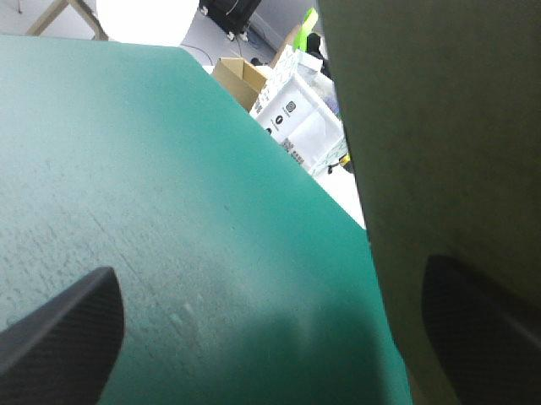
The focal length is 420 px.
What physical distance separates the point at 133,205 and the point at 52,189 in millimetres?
85

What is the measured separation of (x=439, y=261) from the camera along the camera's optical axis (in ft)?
0.364

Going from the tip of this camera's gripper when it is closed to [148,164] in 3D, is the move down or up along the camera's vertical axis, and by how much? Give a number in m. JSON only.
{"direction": "up", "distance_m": 0.055}

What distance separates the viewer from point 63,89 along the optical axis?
0.550 metres

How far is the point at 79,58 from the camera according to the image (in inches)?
24.55

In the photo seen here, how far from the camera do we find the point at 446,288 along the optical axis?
0.343 ft

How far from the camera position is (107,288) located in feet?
0.359

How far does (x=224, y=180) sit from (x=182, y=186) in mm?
92

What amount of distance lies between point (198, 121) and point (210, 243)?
0.275 metres

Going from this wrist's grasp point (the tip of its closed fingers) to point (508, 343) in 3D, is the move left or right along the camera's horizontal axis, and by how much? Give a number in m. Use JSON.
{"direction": "right", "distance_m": 0.045}

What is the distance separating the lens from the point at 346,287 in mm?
643

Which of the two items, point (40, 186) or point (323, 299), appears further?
point (323, 299)

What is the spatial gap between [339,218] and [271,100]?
0.409 meters

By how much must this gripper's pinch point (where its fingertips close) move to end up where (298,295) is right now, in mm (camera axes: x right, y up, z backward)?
(40, -120, -434)

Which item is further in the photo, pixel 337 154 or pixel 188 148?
pixel 337 154

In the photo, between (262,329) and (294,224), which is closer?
(262,329)

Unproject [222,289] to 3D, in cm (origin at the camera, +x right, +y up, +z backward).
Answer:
(-5.0, -12.2, -47.3)

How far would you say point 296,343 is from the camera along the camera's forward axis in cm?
48.7

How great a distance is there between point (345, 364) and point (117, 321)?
18.18 inches

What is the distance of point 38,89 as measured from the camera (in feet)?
1.698

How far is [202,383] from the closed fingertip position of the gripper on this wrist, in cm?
30.2

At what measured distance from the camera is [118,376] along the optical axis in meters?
0.335

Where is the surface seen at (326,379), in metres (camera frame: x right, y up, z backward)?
(0.068, -0.225, -0.479)

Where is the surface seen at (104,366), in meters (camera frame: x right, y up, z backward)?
(-0.042, -0.048, -0.110)

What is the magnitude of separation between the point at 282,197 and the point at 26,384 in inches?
25.45

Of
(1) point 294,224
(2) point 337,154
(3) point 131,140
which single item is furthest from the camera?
(2) point 337,154

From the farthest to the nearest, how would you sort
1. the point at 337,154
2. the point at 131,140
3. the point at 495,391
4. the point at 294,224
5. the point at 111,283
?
the point at 337,154, the point at 294,224, the point at 131,140, the point at 111,283, the point at 495,391
